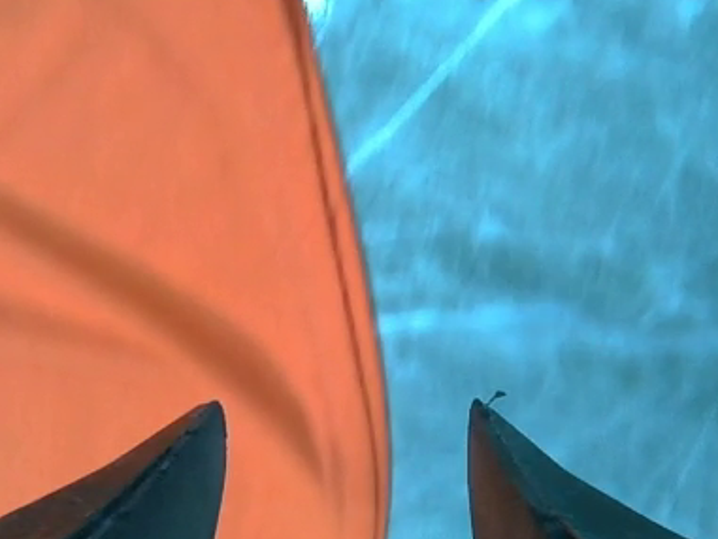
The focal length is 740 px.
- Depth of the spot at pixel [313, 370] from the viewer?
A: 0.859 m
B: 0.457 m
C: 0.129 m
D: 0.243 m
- D
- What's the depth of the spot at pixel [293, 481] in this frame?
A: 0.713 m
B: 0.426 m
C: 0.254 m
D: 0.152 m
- C
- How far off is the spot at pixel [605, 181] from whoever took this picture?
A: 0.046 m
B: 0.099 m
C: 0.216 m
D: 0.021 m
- C
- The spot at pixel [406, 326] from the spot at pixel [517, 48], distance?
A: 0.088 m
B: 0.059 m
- A
